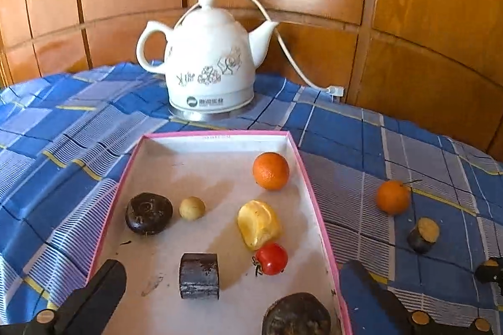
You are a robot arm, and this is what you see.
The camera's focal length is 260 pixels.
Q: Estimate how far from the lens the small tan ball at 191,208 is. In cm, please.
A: Maybe 23.6 cm.
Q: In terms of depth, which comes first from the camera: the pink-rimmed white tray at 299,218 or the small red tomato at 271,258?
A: Should be the small red tomato.
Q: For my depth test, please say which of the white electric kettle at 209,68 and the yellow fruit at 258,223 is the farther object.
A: The white electric kettle is the farther one.
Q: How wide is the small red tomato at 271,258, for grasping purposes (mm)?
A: roughly 23 mm
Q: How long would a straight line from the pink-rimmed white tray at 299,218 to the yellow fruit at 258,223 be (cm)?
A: My estimate is 5.4 cm.
